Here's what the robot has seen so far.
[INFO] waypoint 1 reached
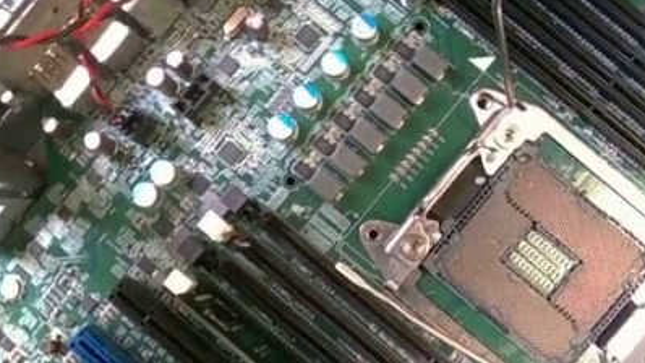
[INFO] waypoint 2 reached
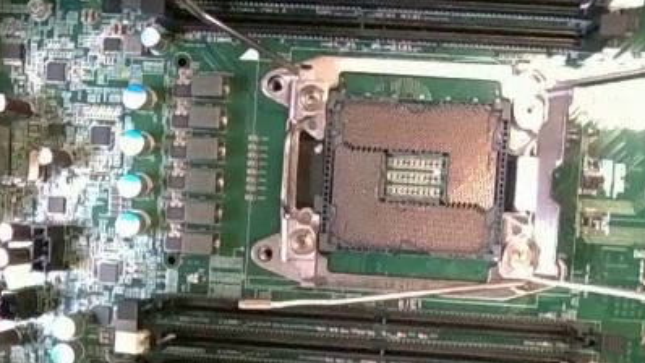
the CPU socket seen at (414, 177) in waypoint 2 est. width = 5.8 cm
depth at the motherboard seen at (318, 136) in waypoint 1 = 21.1 cm
